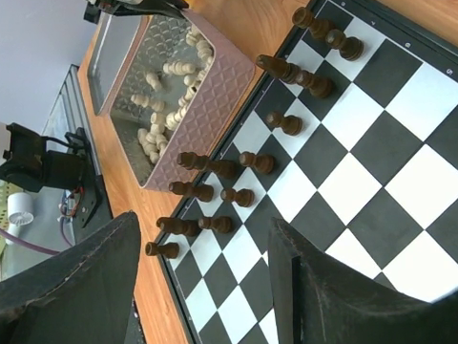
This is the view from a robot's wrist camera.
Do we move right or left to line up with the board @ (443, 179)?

I'm going with right.

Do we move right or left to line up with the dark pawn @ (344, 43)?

I'm going with right.

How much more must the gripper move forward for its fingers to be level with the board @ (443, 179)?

The board @ (443, 179): 6.2 centimeters.

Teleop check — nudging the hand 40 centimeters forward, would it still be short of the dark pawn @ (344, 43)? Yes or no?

No

